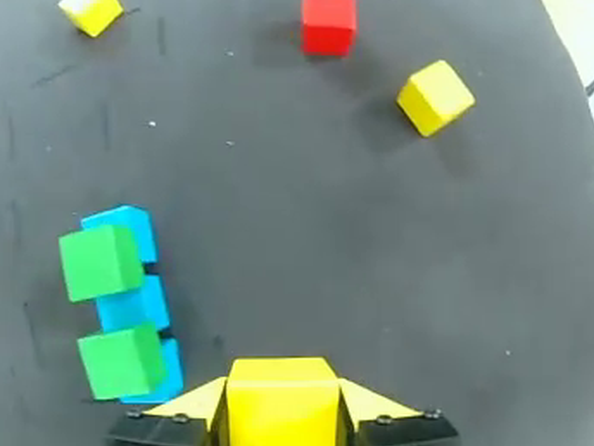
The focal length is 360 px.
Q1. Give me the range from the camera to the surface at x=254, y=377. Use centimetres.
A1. about 9.4cm

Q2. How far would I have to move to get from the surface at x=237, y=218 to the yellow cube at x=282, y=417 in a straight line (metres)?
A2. about 0.133m

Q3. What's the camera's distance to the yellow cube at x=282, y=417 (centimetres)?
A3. about 8.9cm

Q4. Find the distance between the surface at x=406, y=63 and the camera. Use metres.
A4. about 0.224m

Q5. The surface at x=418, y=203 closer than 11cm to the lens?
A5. nope

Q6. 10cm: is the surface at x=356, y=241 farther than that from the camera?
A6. yep

